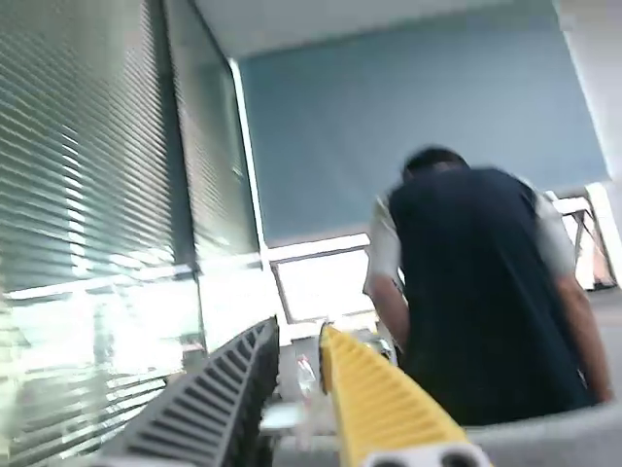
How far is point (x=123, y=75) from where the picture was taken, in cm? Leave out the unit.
107.2

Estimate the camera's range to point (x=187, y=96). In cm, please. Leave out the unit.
149.8

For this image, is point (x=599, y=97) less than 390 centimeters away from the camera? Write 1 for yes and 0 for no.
1

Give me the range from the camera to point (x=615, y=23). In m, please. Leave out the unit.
2.269

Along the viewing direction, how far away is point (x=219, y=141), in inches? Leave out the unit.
71.3

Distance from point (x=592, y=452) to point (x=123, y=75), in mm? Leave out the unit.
1150

